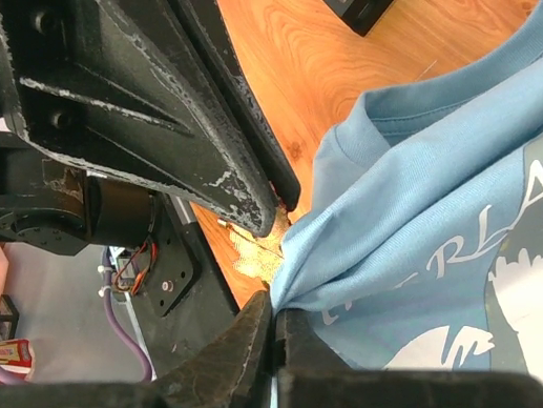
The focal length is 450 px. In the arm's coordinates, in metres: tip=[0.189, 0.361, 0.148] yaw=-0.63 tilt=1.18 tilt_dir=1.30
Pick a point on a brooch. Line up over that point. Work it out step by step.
Brooch: at (258, 250)
Going straight down, the gripper lands at: (441, 311)
Offset right in the picture ≈ -0.002 m
Offset up in the picture ≈ 0.017 m
Picture right, in the arm's axes = (cos(yaw), sin(yaw)) = (cos(-0.63), sin(-0.63)) = (0.808, -0.589)
Picture up, in the arm's axes = (-sin(yaw), cos(yaw)) = (0.589, 0.808)
Move = offset right * picture right + offset up * picture up = -0.002 * (0.808, -0.589) + 0.017 * (0.589, 0.808) = (0.008, 0.015) m
Target = tip + move = (0.189, 0.361) + (0.008, 0.015) = (0.197, 0.376) m
Distance to move = sqrt(0.008^2 + 0.015^2) = 0.017 m
Lined up before moving (within 0.02 m)? 0.017 < 0.02, so yes
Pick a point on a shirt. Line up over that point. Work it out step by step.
Shirt: at (289, 282)
Going straight down, the gripper lands at: (441, 311)
Offset right in the picture ≈ 0.019 m (measured in the arm's xy plane; from this camera angle, the point appears left of the landing spot)
Offset up in the picture ≈ 0.004 m
Picture right, in the arm's axes = (cos(yaw), sin(yaw)) = (cos(-0.63), sin(-0.63)) = (0.808, -0.589)
Picture up, in the arm's axes = (-sin(yaw), cos(yaw)) = (0.589, 0.808)
Move = offset right * picture right + offset up * picture up = 0.019 * (0.808, -0.589) + 0.004 * (0.589, 0.808) = (0.018, -0.008) m
Target = tip + move = (0.189, 0.361) + (0.018, -0.008) = (0.207, 0.353) m
Distance to move = sqrt(0.018^2 + (-0.008)^2) = 0.01970 m
Lined up before moving (within 0.02 m)? 0.01970 < 0.02, so yes
